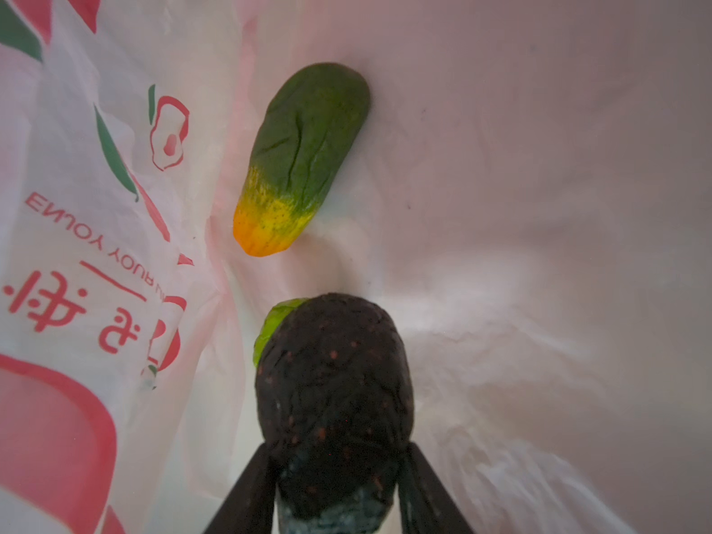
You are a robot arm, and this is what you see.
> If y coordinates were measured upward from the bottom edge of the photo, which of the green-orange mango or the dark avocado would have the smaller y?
The dark avocado.
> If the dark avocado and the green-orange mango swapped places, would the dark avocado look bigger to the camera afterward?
No.
